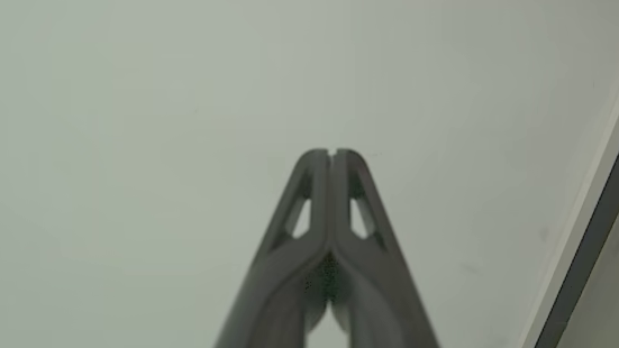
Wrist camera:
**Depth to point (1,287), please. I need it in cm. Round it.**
83 cm

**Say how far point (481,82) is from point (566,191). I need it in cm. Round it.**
23 cm

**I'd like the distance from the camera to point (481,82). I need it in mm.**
657 mm

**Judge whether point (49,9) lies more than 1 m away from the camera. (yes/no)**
no

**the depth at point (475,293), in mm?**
866 mm

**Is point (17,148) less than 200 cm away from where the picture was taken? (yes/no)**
yes

